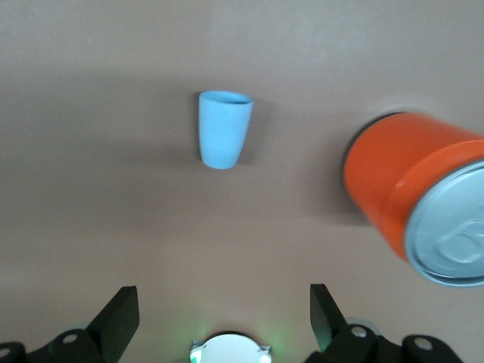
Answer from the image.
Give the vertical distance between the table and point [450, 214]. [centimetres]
20.3
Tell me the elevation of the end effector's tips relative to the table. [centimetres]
34.8
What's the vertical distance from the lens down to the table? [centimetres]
47.2
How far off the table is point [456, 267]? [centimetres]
20.1
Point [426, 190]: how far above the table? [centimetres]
19.5
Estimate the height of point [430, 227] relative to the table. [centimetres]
20.2
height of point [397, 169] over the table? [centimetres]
14.3
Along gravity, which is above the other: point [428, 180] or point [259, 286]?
point [428, 180]
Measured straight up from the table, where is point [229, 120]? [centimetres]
6.4
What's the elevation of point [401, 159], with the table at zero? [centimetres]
13.5
